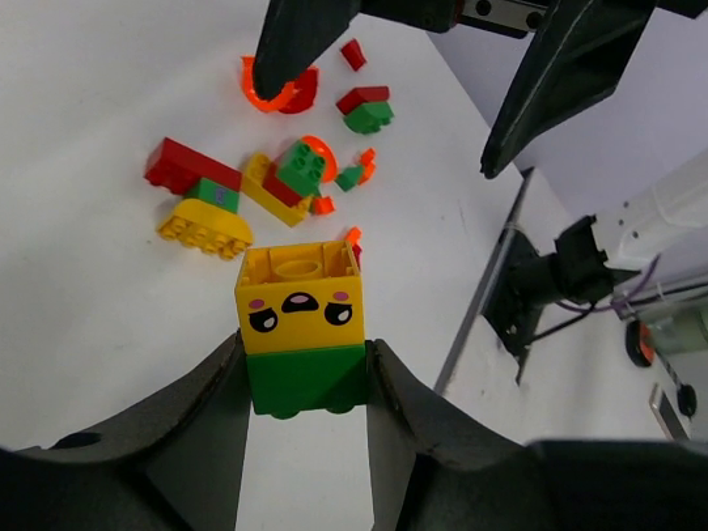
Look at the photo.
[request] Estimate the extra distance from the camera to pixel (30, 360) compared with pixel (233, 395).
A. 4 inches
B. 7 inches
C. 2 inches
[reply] B
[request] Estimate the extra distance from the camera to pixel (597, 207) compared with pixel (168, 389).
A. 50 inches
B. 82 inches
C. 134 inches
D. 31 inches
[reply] D
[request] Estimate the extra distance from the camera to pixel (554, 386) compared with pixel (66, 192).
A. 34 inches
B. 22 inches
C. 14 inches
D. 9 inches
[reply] C
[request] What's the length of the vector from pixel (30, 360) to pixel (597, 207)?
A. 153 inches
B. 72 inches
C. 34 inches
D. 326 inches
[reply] C
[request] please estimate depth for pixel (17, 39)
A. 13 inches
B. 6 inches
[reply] A
